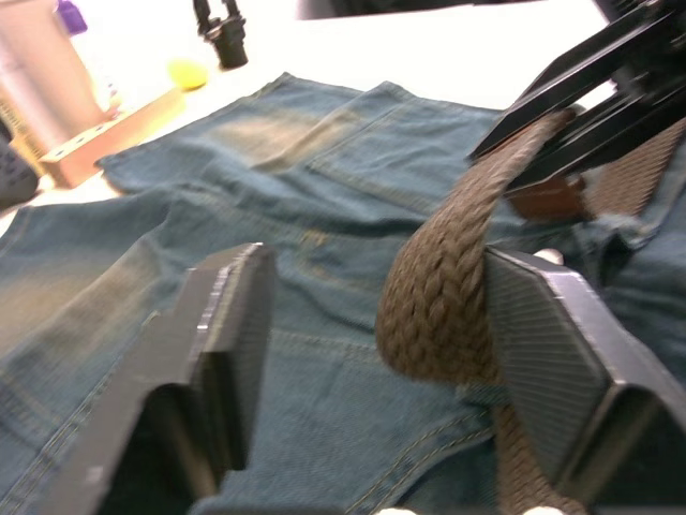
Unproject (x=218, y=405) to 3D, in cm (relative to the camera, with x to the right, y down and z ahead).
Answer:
(-1.8, 2.2, 6.0)

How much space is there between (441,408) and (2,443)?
0.739 ft

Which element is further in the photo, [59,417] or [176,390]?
[59,417]

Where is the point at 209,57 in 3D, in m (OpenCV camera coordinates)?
(-0.228, -0.344, 0.723)

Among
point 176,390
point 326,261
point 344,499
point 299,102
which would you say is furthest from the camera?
point 299,102

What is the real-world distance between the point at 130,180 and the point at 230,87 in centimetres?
27.9

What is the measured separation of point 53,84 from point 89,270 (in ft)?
1.102

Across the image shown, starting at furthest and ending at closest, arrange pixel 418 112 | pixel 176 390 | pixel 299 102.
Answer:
pixel 299 102 → pixel 418 112 → pixel 176 390

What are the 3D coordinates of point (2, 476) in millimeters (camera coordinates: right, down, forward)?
(-165, 108, 201)

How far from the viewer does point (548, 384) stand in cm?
6.8

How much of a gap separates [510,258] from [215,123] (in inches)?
19.19

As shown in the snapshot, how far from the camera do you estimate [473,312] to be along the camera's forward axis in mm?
93

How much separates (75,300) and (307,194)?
18.4 centimetres

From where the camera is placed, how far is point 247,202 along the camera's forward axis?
1.089 feet

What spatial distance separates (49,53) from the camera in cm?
48.8

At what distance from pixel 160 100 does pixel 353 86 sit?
0.884 ft

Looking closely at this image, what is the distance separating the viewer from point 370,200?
12.46 inches

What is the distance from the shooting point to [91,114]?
528 mm

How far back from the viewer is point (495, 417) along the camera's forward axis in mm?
173

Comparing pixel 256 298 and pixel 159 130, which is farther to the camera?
pixel 159 130

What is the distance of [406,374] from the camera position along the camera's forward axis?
11.3 centimetres

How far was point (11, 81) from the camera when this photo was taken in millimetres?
501

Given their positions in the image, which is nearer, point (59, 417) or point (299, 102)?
point (59, 417)
